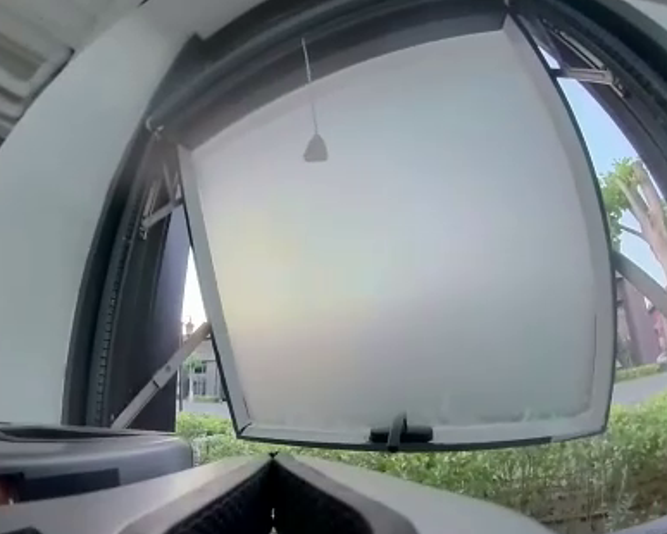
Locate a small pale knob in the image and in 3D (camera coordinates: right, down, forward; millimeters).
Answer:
(316,149), at (-28, -233, 514)

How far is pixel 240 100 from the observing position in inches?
20.36

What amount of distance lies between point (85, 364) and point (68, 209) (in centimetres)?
29.9

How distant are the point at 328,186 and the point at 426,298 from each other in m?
0.27

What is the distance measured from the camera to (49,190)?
1.023ft

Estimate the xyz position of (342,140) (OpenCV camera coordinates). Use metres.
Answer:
(0.022, -0.242, 0.500)

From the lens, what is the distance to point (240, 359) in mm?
549

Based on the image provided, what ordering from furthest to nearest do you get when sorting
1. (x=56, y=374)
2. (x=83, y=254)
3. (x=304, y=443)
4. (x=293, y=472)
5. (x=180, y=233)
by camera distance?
(x=180, y=233), (x=304, y=443), (x=83, y=254), (x=56, y=374), (x=293, y=472)

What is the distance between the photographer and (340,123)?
19.78 inches

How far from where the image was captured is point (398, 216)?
46.8cm

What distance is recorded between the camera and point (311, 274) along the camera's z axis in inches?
20.02

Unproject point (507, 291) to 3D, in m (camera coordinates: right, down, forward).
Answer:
(0.287, 0.030, 0.409)

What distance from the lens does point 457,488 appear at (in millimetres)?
737

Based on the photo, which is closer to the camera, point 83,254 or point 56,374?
point 56,374

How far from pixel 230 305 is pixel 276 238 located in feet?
0.63

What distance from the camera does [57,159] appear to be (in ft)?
1.10

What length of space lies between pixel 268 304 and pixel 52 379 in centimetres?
43.0

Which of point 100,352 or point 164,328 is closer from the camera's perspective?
point 100,352
